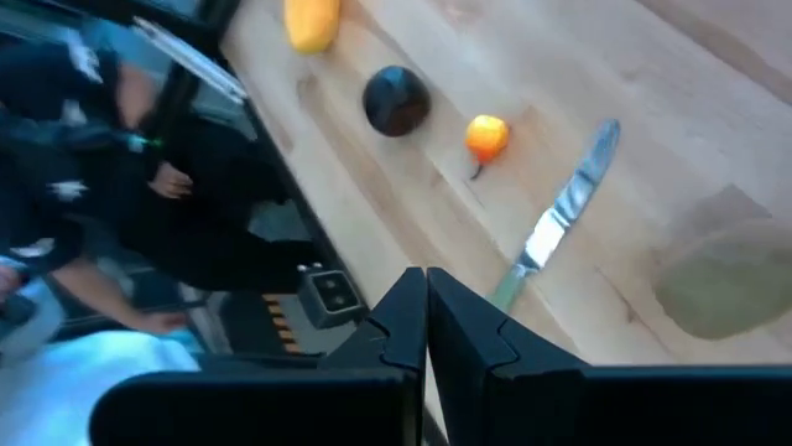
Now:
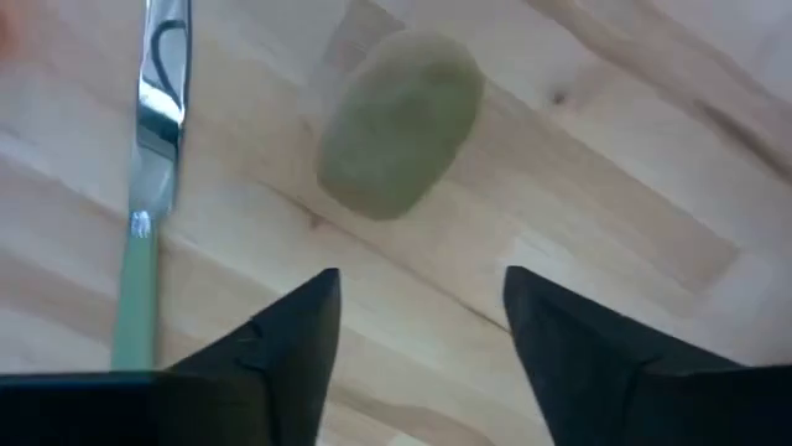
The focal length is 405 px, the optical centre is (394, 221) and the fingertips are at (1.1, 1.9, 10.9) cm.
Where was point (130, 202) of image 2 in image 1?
[518, 257]
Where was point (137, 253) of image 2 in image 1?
[509, 286]
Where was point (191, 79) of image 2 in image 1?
[587, 206]
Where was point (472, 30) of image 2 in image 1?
out of view
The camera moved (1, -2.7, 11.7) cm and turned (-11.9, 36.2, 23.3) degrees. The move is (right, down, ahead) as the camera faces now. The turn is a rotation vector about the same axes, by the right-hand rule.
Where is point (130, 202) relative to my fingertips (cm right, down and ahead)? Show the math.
In image 1: (518, 257)
Lens distortion: small
Without the rotation = (518, 257) rotated by (11.9, -36.2, -23.3) degrees = (246, 173)
Disparity in x = 246 − 130 = 116 px
Pixels from centre = 246 − 394 = -148 px
Depth = (focal length × move right − pixels from centre × move ahead) / disparity = (405 × 1 − (-148) × 11.7) / 116 = (405 − (-1731.6)) / 116 = 2136.6 / 116 = 18.4 cm
Right of the camera = (x − centre x) × depth / focal length = (130 − 394) × 18.4 / 405 = -12.0 cm
Down from the camera = (y − centre y) × depth / focal length = (202 − 221) × 18.4 / 405 = -0.9 cm
Offset = (right, down, depth) − fingertips = (-12.0, -0.9, 18.4) − (1.1, 1.9, 10.9) = (-13.1, -2.8, 7.5) cm
Would the fingertips close on that exact spot? no
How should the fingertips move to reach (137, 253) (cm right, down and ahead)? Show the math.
In image 1: (509, 286)
Lens distortion: small
Without the rotation = (509, 286) rotated by (11.9, -36.2, -23.3) degrees = (249, 204)
Disparity in x = 249 − 137 = 112 px
Pixels from centre = 249 − 394 = -145 px
Depth = (focal length × move right − pixels from centre × move ahead) / disparity = (405 × 1 − (-145) × 11.7) / 112 = (405 − (-1696.5)) / 112 = 2101.5 / 112 = 18.8 cm
Right of the camera = (x − centre x) × depth / focal length = (137 − 394) × 18.8 / 405 = -11.9 cm
Down from the camera = (y − centre y) × depth / focal length = (253 − 221) × 18.8 / 405 = 1.5 cm
Offset = (right, down, depth) − fingertips = (-11.9, 1.5, 18.8) − (1.1, 1.9, 10.9) = (-13.0, -0.4, 7.9) cm
Would the fingertips close on that exact spot? no
